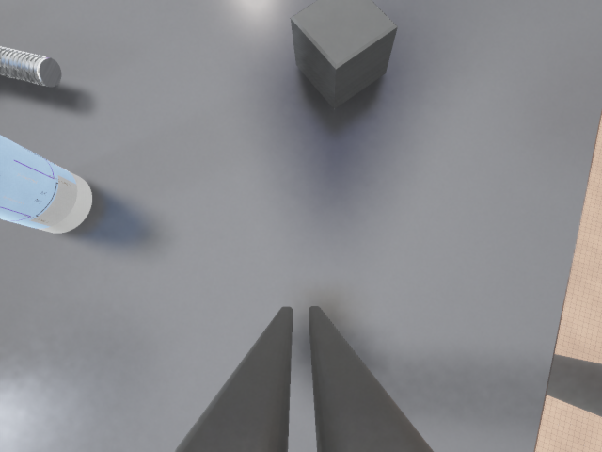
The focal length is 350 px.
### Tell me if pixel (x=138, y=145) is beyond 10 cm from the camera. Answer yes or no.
Yes.

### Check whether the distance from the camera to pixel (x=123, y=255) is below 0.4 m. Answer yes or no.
Yes.

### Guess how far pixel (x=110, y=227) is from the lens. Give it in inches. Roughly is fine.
About 9 in.

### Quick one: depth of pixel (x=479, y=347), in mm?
About 204 mm.

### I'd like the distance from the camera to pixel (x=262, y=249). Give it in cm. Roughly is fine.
About 23 cm.

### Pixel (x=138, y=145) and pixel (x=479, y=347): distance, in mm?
About 257 mm.

